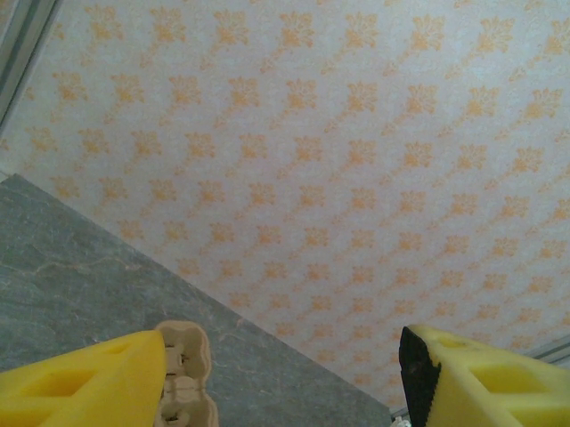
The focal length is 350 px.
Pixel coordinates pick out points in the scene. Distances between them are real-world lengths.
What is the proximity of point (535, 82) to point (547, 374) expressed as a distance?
0.617 m

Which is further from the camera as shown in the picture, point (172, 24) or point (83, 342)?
point (83, 342)

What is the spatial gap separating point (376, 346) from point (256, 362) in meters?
0.311

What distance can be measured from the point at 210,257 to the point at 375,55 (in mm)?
495

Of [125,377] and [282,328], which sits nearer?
[125,377]

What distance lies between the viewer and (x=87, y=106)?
58.3 centimetres

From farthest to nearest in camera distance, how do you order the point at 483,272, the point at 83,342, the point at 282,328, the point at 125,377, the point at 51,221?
the point at 282,328 → the point at 483,272 → the point at 51,221 → the point at 83,342 → the point at 125,377

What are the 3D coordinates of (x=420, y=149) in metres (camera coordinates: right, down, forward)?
(0.239, -0.110, 0.594)

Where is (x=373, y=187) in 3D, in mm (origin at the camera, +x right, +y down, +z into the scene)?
(169, -49, 638)

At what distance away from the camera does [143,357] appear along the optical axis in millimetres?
77

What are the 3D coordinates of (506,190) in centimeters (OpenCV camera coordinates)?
(40.7, -4.3, 62.7)

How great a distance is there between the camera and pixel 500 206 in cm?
64.4

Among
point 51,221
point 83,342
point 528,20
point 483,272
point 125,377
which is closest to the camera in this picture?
point 125,377

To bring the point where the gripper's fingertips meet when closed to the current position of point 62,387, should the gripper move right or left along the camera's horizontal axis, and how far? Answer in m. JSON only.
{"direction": "left", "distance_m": 0.047}

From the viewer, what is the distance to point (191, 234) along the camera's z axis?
0.717 meters

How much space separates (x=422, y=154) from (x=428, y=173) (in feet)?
0.130

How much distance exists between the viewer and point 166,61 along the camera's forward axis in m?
0.539

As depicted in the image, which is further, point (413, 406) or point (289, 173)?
point (289, 173)

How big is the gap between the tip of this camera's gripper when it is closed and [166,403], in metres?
0.491

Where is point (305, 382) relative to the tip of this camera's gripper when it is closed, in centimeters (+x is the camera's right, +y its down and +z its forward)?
(5.7, 37.2, 74.6)

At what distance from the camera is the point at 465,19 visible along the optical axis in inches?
19.20

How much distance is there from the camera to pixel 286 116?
57.7 cm

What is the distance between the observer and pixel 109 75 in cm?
55.4

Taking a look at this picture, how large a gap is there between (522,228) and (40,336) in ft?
2.783

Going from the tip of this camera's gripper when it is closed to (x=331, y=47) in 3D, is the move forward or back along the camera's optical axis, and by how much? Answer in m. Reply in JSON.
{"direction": "forward", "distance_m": 0.423}

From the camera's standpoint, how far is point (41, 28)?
50.4 cm

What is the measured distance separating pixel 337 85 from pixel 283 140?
125mm
